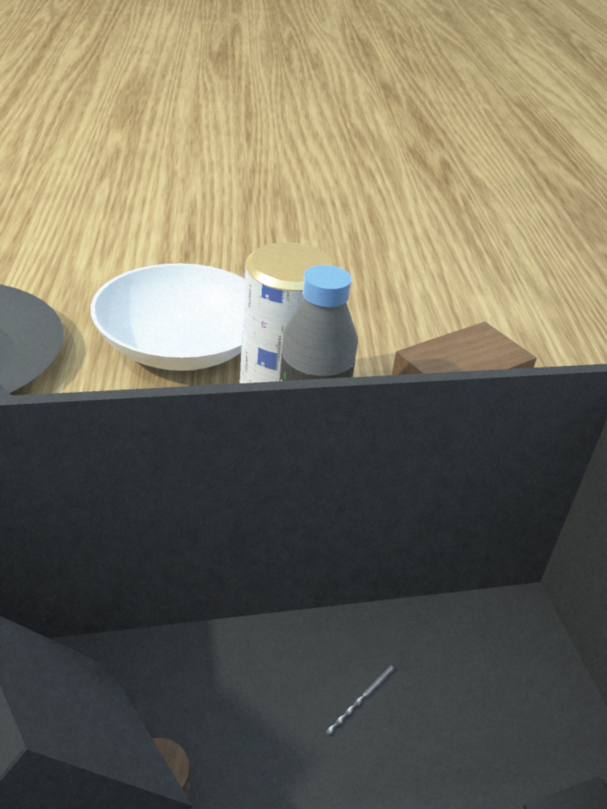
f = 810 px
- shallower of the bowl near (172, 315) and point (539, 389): Point (539, 389).
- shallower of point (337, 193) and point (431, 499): Point (431, 499).
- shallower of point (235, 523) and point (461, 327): Point (235, 523).
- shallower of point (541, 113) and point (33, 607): Point (33, 607).
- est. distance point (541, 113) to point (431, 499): 1024 mm.
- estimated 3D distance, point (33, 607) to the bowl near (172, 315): 344 mm.
